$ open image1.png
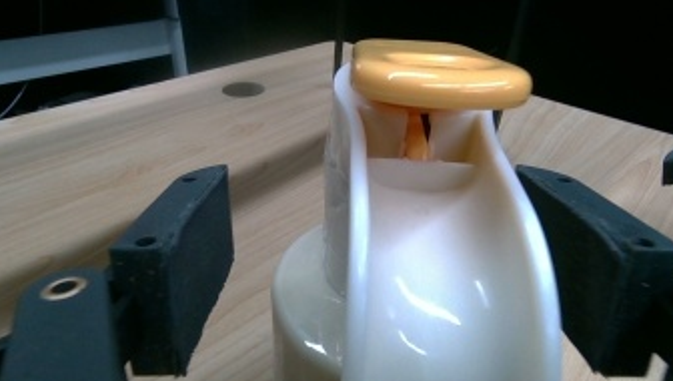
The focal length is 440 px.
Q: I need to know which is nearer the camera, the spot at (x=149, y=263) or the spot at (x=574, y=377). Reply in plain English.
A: The spot at (x=149, y=263) is in front.
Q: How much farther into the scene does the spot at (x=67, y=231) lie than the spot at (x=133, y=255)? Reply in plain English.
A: I'd say 25.2 cm.
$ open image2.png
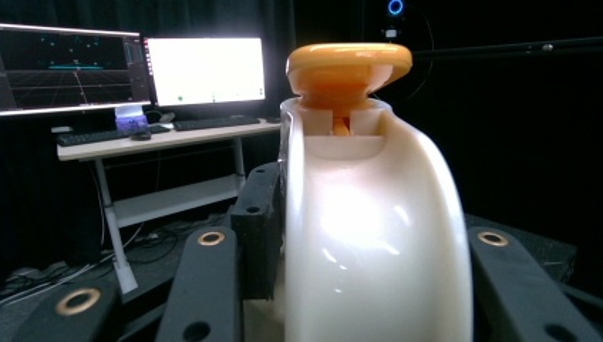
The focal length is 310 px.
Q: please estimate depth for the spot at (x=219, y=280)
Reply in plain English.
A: About 6.0 cm.
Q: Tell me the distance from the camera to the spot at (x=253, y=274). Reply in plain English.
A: Close to 7.6 cm.
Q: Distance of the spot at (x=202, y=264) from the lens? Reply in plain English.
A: The camera is 6.4 cm from the spot at (x=202, y=264).
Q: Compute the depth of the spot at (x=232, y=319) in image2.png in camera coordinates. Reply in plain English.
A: About 5.1 cm.
